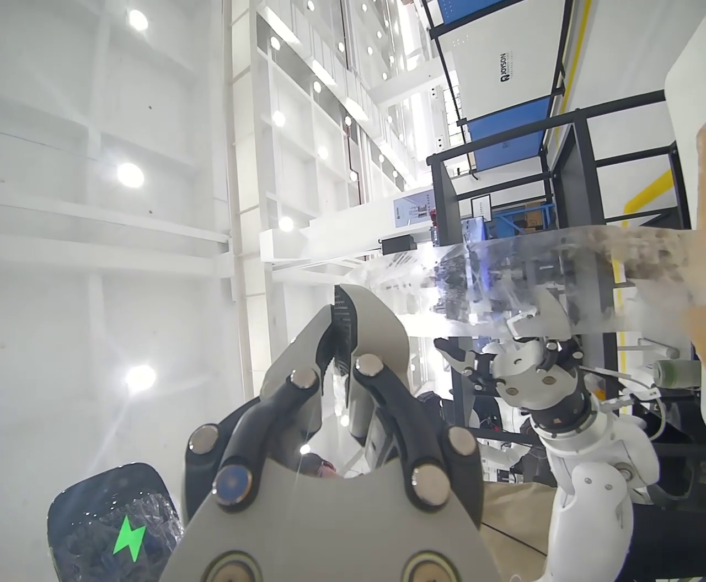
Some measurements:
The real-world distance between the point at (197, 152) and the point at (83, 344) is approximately 2.80 meters.
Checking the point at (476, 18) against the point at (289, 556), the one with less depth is the point at (289, 556).
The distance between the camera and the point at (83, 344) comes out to 2.51 meters.
